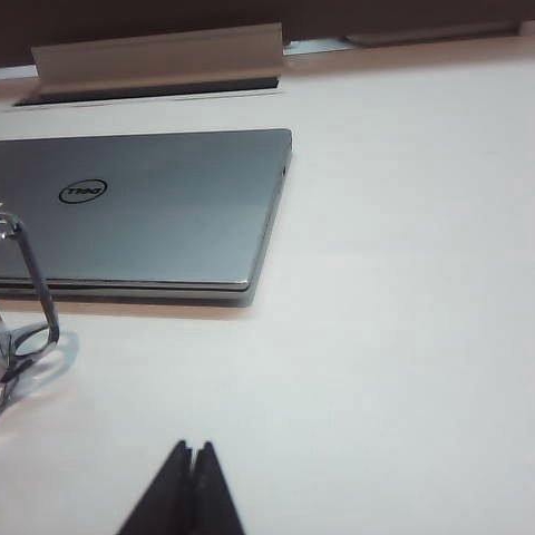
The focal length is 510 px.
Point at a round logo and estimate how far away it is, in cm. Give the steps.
Position in the image: (79, 192)
Endpoints: (59, 196), (106, 187)
Apparent size = √((106 − 59)² + (196 − 187)²) = 48 px
True size ≈ 3.9 cm
Depth = focal length × true size ÷ apparent size = 510 × 3.9 ÷ 48 = 41.4 cm
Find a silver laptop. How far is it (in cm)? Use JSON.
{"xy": [156, 216], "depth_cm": 37.6}
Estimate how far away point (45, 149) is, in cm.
50.7
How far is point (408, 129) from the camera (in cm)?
48.3
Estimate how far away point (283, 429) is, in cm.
24.0
